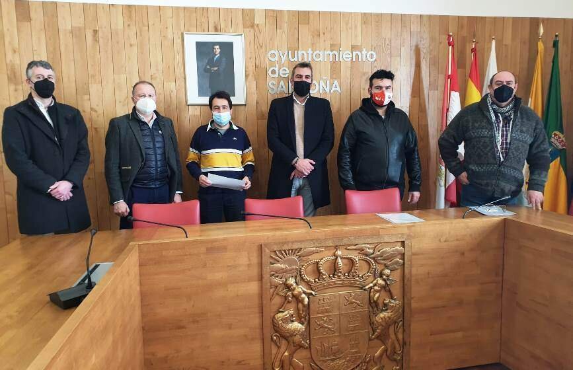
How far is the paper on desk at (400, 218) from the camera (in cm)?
220.5
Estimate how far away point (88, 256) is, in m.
1.326
